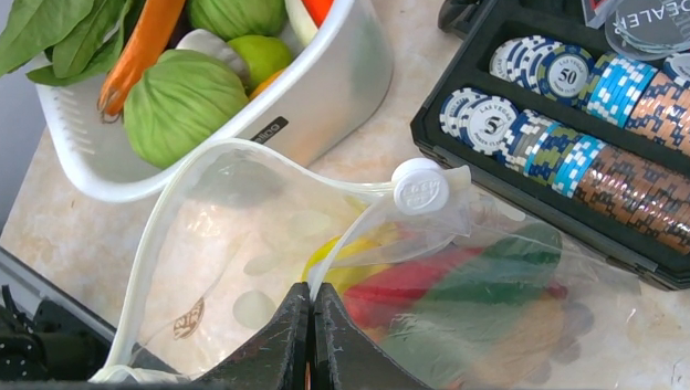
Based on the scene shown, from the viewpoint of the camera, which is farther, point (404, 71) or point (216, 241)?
point (404, 71)

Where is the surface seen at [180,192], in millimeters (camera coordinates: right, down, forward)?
(-76, -1, 219)

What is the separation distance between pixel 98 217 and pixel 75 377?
0.609 feet

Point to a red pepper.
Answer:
(410, 278)

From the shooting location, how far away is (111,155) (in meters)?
0.390

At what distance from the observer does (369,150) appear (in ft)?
1.404

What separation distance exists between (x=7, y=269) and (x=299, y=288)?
641mm

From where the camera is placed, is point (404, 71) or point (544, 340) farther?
point (404, 71)

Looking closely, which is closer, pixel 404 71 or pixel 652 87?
pixel 652 87

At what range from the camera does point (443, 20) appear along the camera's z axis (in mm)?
411

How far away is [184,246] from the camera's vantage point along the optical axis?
0.753 feet

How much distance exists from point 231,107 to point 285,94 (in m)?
0.063

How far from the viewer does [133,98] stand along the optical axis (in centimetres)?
34.9

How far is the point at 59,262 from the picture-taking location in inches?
22.26

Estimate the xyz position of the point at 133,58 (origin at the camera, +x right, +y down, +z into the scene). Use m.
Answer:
(-0.178, -0.115, 0.401)

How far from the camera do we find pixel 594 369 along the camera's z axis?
12.49 inches

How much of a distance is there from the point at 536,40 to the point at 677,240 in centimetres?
15.8

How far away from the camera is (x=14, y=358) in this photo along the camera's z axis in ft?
1.306
